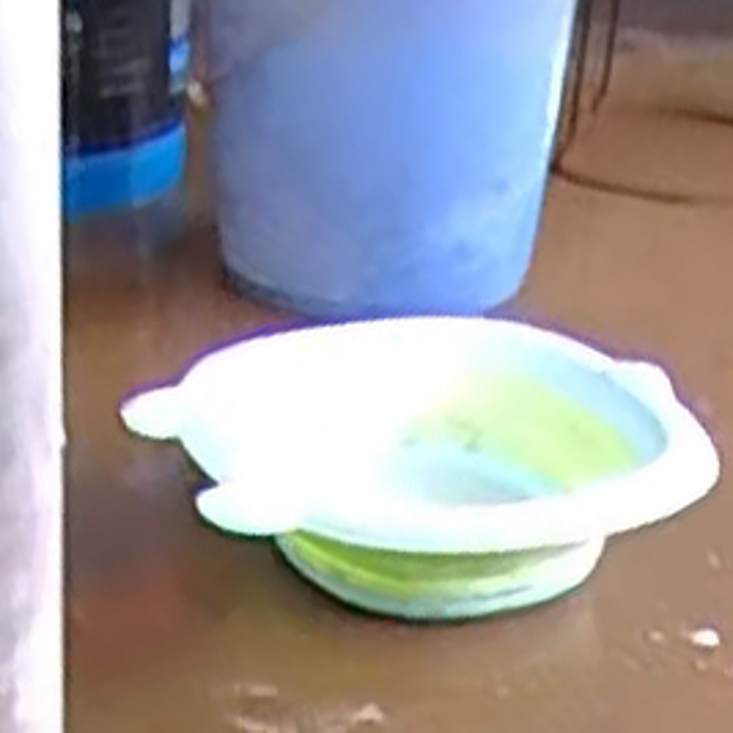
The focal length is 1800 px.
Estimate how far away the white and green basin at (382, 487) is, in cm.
100.9
